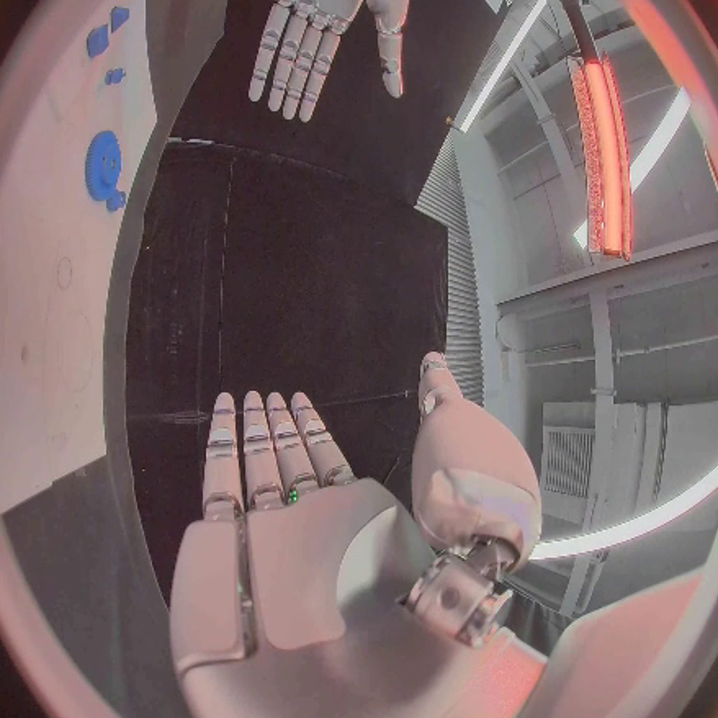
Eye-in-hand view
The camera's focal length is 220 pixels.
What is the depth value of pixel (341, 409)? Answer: about 83.2 centimeters
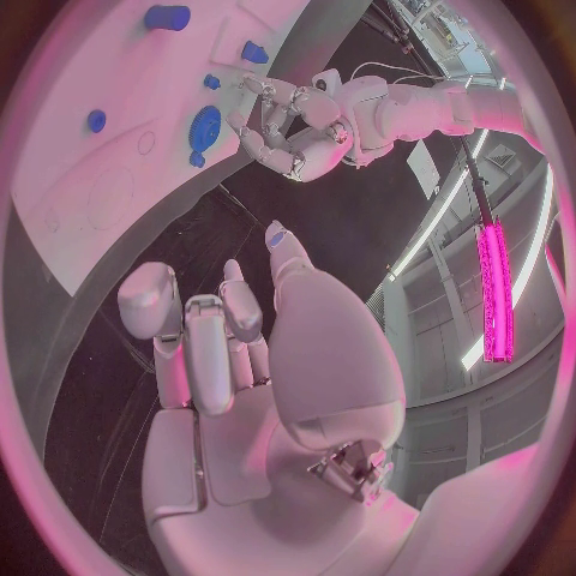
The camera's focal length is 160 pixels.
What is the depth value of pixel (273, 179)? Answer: about 87.7 centimeters
